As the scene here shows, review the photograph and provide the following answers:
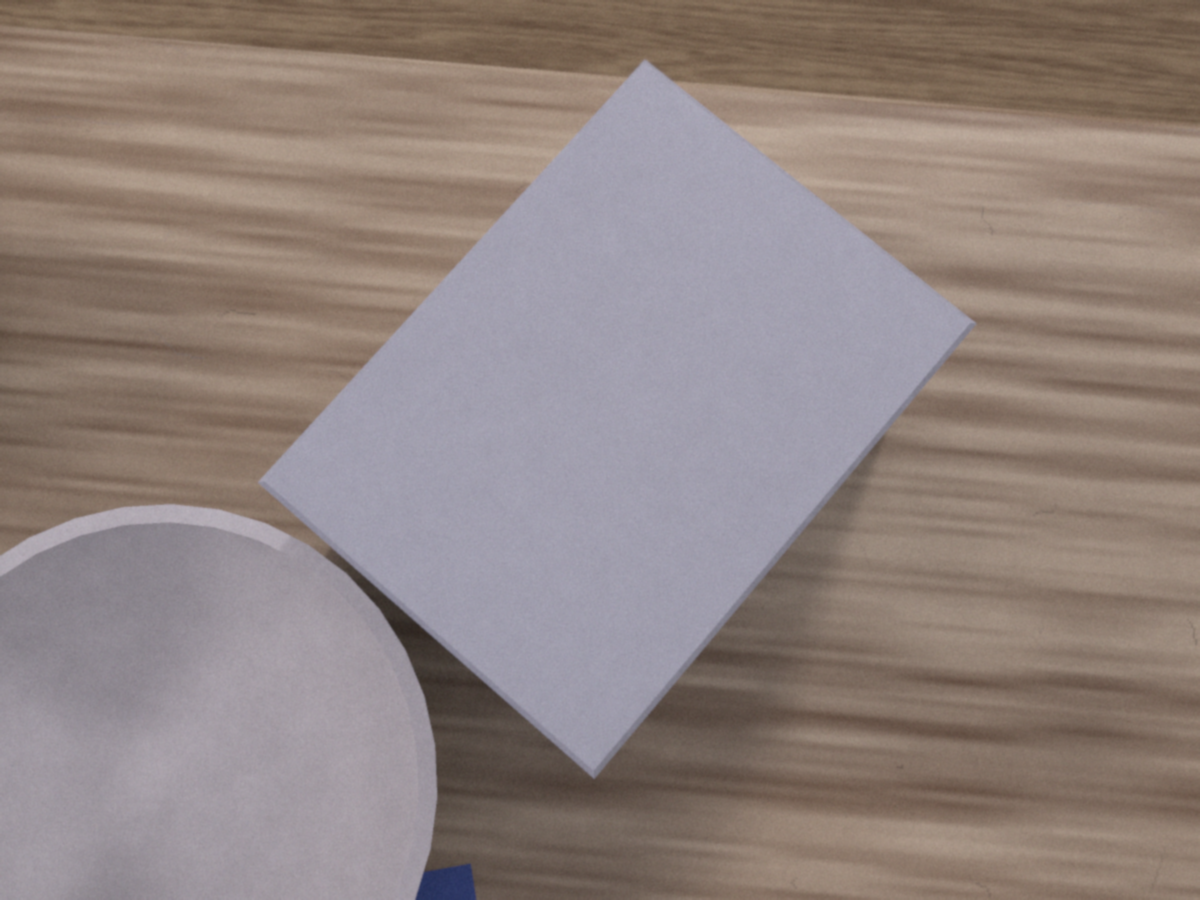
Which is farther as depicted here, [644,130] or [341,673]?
[341,673]

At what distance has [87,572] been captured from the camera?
25.6 cm

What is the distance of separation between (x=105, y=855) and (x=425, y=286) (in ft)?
0.389

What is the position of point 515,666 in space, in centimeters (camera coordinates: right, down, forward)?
(-1.2, 3.0, 20.8)

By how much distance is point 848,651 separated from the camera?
0.272 m

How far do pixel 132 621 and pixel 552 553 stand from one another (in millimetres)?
95

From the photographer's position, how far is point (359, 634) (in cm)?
25.2

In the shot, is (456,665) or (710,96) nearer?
(456,665)

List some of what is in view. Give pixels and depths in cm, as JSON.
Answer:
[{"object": "box", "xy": [617, 414], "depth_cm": 21.4}]

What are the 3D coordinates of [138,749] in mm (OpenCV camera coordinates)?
(-82, 54, 265)

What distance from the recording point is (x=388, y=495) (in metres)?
0.212

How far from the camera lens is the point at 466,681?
27.1cm

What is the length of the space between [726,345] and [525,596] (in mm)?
47

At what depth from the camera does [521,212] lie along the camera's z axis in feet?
0.723

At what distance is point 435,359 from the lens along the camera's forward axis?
216mm

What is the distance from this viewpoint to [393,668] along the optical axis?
24.1cm

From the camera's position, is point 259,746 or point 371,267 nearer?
point 259,746

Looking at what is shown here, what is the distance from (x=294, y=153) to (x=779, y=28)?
3.266 feet
